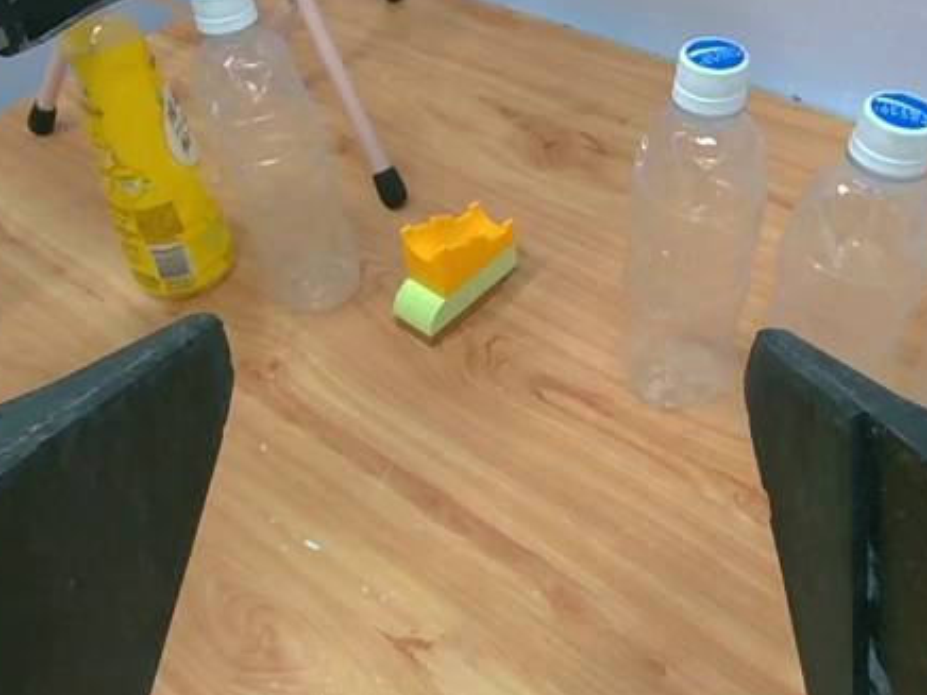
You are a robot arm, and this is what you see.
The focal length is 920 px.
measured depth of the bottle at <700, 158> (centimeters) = 40
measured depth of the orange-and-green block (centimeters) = 53
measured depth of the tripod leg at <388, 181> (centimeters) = 64
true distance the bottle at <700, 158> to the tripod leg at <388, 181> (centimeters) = 30
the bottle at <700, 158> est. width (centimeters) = 6
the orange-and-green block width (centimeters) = 8
